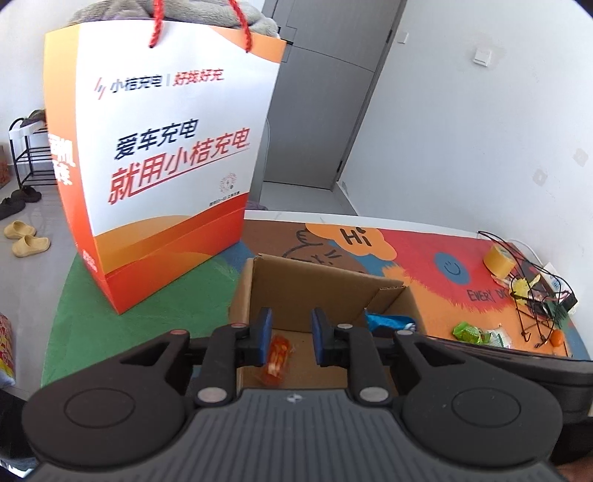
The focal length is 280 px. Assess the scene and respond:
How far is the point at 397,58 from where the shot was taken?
1.367 metres

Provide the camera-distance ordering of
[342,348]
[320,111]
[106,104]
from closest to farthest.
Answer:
[342,348]
[106,104]
[320,111]

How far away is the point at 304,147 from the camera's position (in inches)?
73.30

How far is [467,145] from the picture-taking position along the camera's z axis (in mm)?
984

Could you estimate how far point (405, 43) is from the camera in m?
1.270

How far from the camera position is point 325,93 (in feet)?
5.276

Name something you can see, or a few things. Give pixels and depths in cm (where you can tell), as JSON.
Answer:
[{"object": "wire rack", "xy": [534, 297]}, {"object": "orange-and-white paper bag", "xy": [167, 148], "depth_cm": 19.1}, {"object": "open cardboard box", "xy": [315, 282], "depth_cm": 23.6}]

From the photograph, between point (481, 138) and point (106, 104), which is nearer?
point (106, 104)

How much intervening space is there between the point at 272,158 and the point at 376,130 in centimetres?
74.1

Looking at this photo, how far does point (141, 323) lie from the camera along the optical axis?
248 mm

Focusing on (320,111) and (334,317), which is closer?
(334,317)

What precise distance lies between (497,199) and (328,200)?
131.2cm

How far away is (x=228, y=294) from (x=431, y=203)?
120.6cm

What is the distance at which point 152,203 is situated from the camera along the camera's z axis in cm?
21.2

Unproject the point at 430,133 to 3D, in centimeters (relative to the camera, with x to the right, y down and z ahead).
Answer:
(69.9, -58.9, 119.7)

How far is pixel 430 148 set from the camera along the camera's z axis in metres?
1.203

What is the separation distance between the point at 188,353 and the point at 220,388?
34 millimetres

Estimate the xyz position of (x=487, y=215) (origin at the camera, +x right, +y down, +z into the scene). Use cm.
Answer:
(78.5, -13.5, 90.6)
